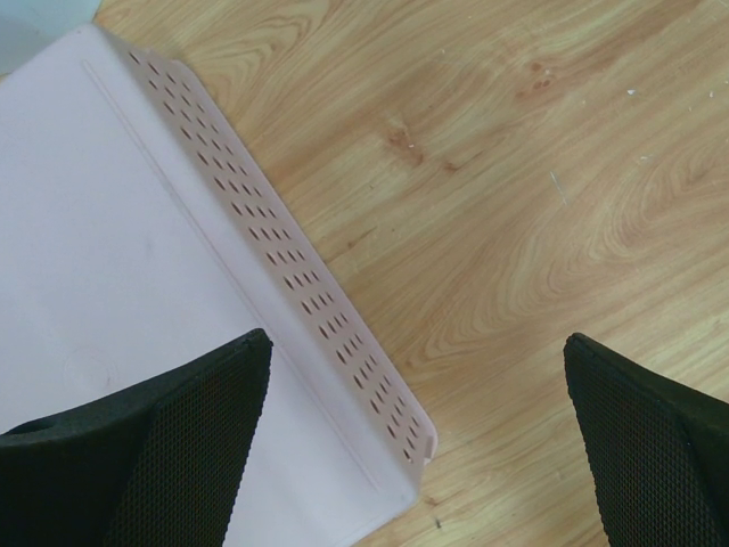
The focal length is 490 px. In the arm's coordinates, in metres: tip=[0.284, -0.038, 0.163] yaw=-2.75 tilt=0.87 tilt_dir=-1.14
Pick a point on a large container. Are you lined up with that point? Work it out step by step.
Large container: at (119, 247)
Going straight down, the gripper lands at: (430, 307)
Gap right in the picture ~ -0.139 m
Gap up in the picture ~ 0.029 m
Picture right, in the arm's axes = (cos(yaw), sin(yaw)) = (cos(-2.75), sin(-2.75)) = (-0.924, -0.382)
Picture up, in the arm's axes = (-sin(yaw), cos(yaw)) = (0.382, -0.924)
Move = gap right * picture right + gap up * picture up = -0.139 * (-0.924, -0.382) + 0.029 * (0.382, -0.924) = (0.140, 0.026) m
Goal = tip + move = (0.284, -0.038) + (0.140, 0.026) = (0.424, -0.012) m
Length of the move = sqrt(0.140**2 + 0.026**2) = 0.142 m
Lined up (within 0.02 m)? 0.142 >= 0.02, so no
